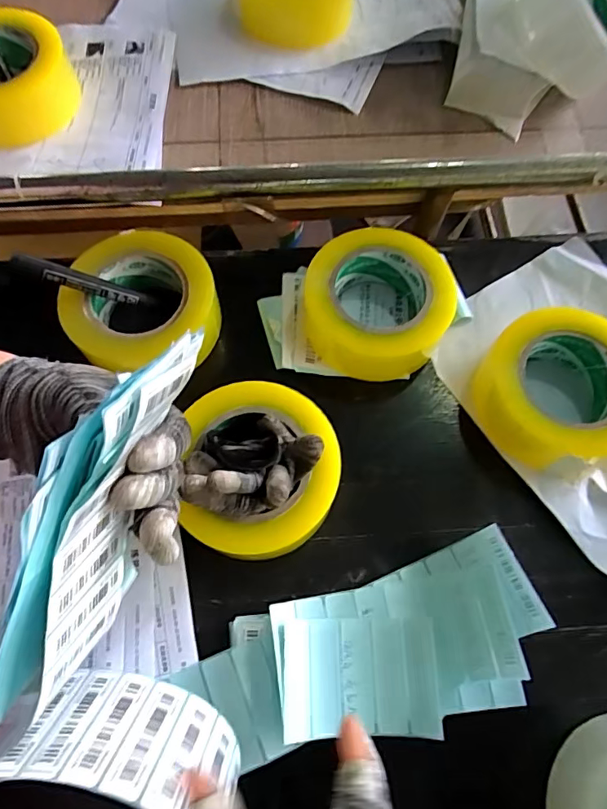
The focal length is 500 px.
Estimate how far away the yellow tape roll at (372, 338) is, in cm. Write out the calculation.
Opposite edges: (298, 304), (458, 304)
Real span across the view ≈ 13.5 cm
Apparent span = 458 - 298 = 160 px
Distance = focal length * real span / apparent span = 500 * 13.5 / 160 = 42.2 cm
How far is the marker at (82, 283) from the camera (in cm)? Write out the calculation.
Opposite edges: (10, 259), (157, 304)
Real span across the view ≈ 12.3 cm
Apparent span = sqrt((157 - 10)^2 + (304 - 259)^2) = 154 px
Distance = focal length * real span / apparent span = 500 * 12.3 / 154 = 39.9 cm
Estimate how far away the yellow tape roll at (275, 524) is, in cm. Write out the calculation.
Opposite edges: (260, 380), (260, 561)
Real span across the view ≈ 13.4 cm
Apparent span = 561 - 380 = 181 px
Distance = focal length * real span / apparent span = 500 * 13.4 / 181 = 37.0 cm
